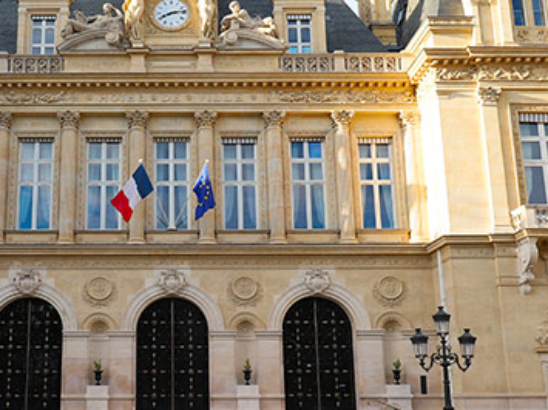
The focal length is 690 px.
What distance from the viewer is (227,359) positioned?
28576 millimetres

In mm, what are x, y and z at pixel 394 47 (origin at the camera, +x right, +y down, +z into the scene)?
(5724, -7715, 36145)

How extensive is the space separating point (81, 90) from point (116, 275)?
861 centimetres

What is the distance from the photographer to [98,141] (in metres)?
30.8

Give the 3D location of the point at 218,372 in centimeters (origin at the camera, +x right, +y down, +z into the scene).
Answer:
(-230, 697, 2835)

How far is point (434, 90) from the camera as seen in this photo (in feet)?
101

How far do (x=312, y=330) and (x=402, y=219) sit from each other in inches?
251

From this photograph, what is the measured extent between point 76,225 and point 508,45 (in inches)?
769

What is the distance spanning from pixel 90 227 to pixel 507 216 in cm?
1720

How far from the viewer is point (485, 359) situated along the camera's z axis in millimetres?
27994

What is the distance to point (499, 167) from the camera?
30.1 meters

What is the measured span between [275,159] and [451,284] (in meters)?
8.96

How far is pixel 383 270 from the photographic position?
101 ft

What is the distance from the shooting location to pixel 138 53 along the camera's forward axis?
3108 cm

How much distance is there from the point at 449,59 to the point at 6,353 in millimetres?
22266

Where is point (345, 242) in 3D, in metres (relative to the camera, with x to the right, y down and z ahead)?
(2.94, 1.66, 30.49)

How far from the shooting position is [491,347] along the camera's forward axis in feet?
92.5

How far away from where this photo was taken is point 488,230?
29.4 meters
